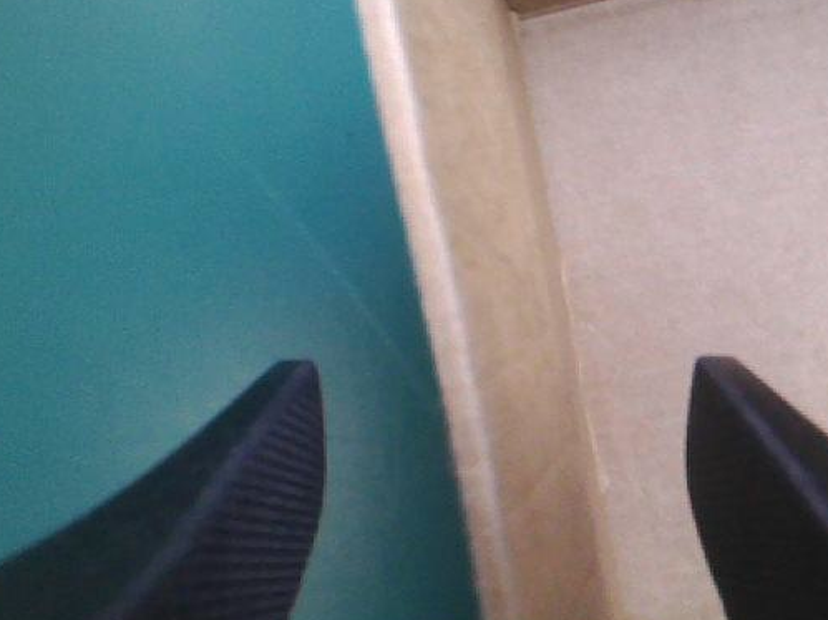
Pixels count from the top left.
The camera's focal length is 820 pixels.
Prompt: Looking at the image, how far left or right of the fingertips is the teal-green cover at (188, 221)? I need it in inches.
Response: Roughly 3.1 inches left.

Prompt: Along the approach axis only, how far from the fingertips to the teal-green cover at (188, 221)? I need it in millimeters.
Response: 91 millimeters in the pointing direction.

